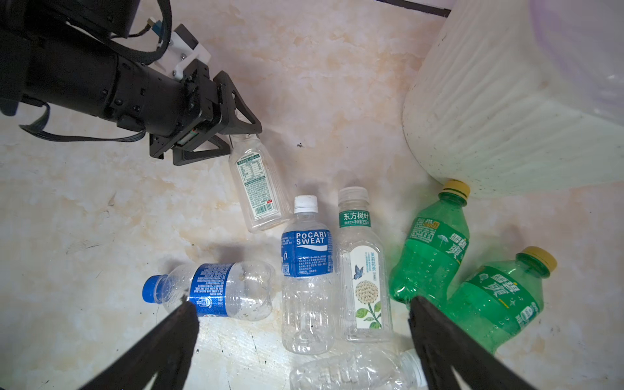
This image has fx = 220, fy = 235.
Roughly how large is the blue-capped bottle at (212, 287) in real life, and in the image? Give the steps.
Actual span ≈ 15.6 cm
Edge pixels: (144, 284), (270, 291)
Span in pixels = √((270 − 144)² + (291 − 284)²) = 126 px
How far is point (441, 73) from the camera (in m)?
0.228
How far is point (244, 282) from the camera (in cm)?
24.5
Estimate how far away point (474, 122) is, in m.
0.206
